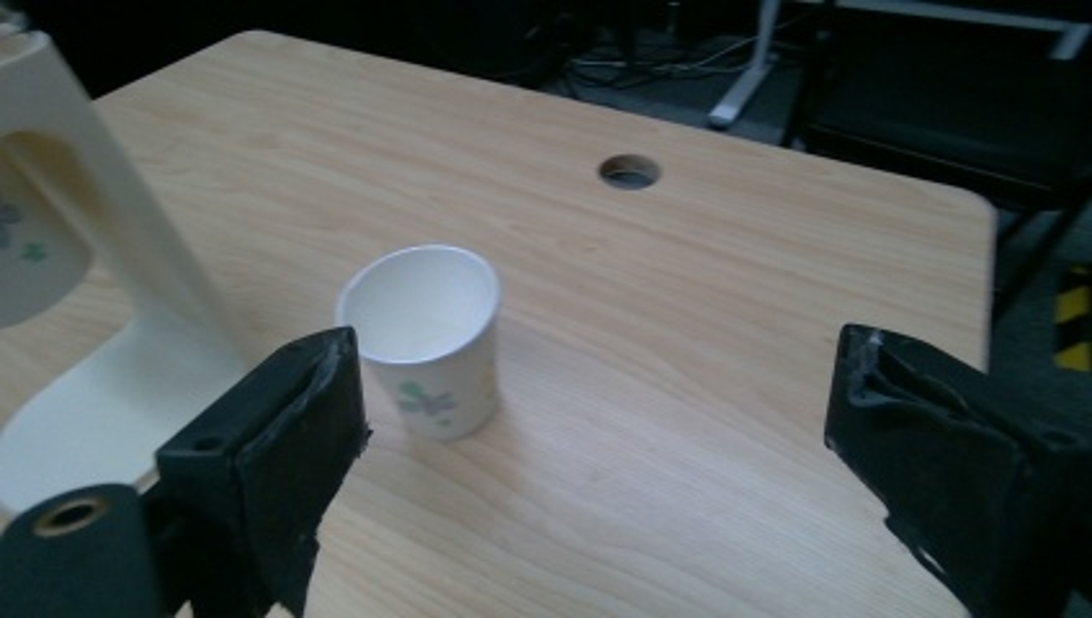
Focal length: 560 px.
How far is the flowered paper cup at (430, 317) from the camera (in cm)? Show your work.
Actual span: about 9.4 cm
Opposite edges: (387, 256), (494, 410)
Span in pixels = sqrt((494 - 387)^2 + (410 - 256)^2) = 188 px
Distance from the camera = focal length * actual span / span in pixels = 560 * 9.4 / 188 = 28.0 cm
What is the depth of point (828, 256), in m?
0.372
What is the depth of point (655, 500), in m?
0.266
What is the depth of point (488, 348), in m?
0.255
